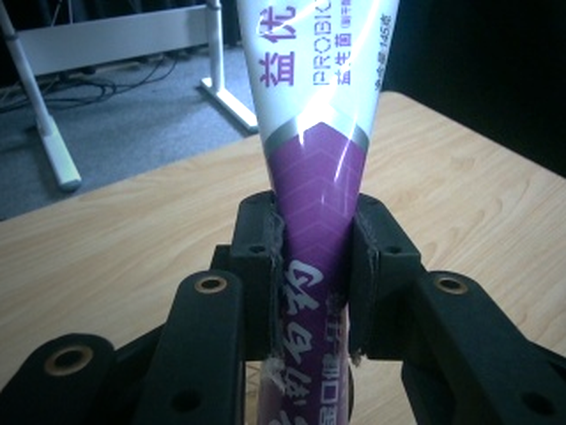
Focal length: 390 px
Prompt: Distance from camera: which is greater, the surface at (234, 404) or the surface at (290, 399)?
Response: The surface at (290, 399)

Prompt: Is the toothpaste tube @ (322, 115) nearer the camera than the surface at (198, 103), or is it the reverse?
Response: The toothpaste tube @ (322, 115)

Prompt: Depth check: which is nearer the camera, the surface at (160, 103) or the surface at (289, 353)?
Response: The surface at (289, 353)

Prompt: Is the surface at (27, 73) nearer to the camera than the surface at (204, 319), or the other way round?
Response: The surface at (204, 319)

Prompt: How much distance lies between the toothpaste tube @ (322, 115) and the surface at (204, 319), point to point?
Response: About 4.9 cm

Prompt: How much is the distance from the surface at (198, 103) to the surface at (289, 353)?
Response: About 179.2 cm

